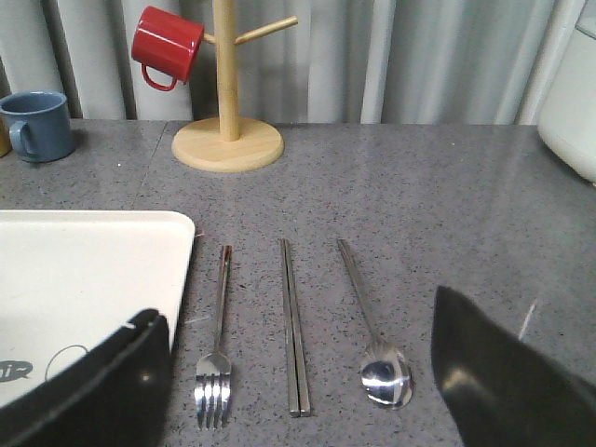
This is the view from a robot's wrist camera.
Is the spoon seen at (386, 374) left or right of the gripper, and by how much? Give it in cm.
6.1 centimetres right

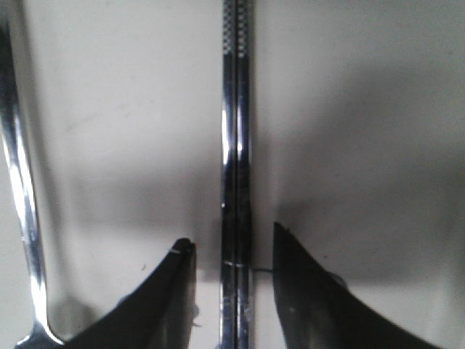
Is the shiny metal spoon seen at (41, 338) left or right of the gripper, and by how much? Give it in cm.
7.0 centimetres left

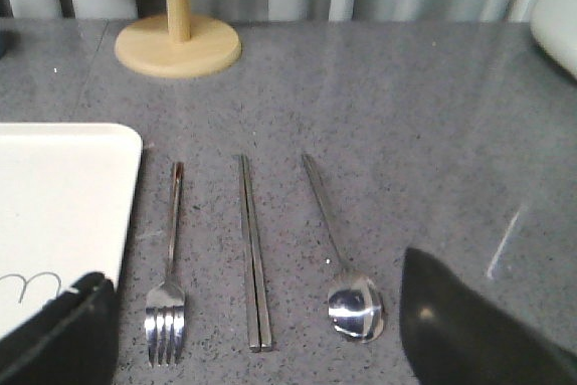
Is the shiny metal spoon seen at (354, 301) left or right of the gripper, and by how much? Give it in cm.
6.3 centimetres right

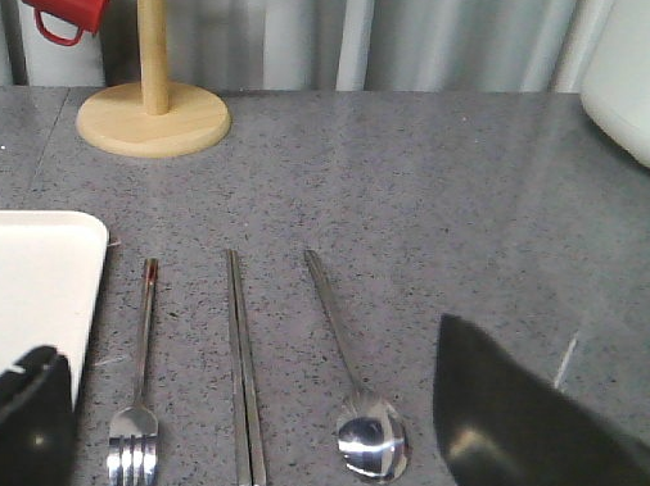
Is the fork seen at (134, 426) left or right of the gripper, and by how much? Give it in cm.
6.1 centimetres left

